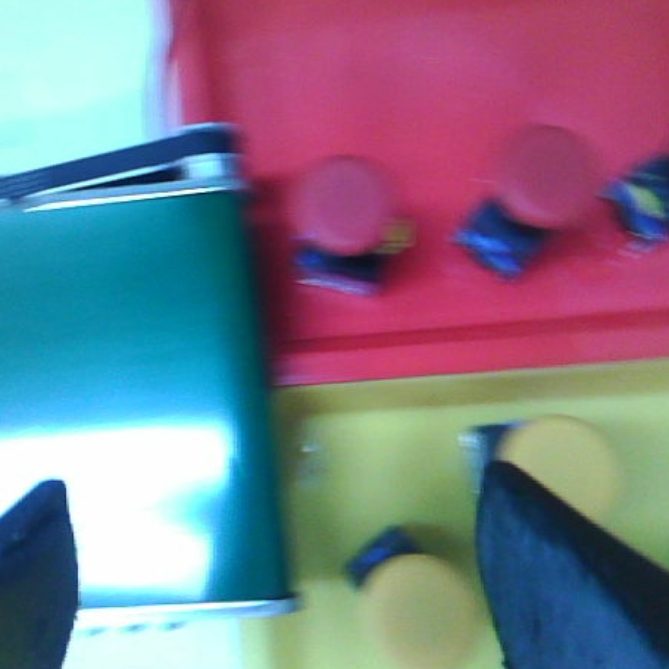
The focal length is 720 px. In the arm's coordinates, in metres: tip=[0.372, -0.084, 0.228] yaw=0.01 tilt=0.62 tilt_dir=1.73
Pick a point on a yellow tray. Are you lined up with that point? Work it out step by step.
Yellow tray: pixel (391, 437)
Where the gripper would land if it went straight down: (330, 522)
Gap right in the image ~ 0.029 m
Gap up in the image ~ 0.036 m
Image right, in the arm's axes = (cos(yaw), sin(yaw)) = (cos(0.01), sin(0.01)) = (1.000, 0.010)
Image up, in the arm's axes = (-sin(yaw), cos(yaw)) = (-0.010, 1.000)
Move = gap right * image right + gap up * image up = 0.029 * (1.000, 0.010) + 0.036 * (-0.010, 1.000) = (0.029, 0.036) m
New position = tip + move = (0.372, -0.084) + (0.029, 0.036) = (0.401, -0.048) m
Distance to move = sqrt(0.029**2 + 0.036**2) = 0.046 m
Lined up (within 0.02 m)? 0.046 >= 0.02, so no
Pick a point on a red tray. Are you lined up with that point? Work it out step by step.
Red tray: pixel (421, 83)
Where the gripper would land if it went straight down: (330, 522)
Gap right in the image ~ 0.055 m
Gap up in the image ~ 0.204 m
Image right, in the arm's axes = (cos(yaw), sin(yaw)) = (cos(0.01), sin(0.01)) = (1.000, 0.010)
Image up, in the arm's axes = (-sin(yaw), cos(yaw)) = (-0.010, 1.000)
Move = gap right * image right + gap up * image up = 0.055 * (1.000, 0.010) + 0.204 * (-0.010, 1.000) = (0.053, 0.205) m
New position = tip + move = (0.372, -0.084) + (0.053, 0.205) = (0.425, 0.121) m
Distance to move = sqrt(0.053**2 + 0.205**2) = 0.212 m
Lined up (within 0.02 m)? 0.212 >= 0.02, so no
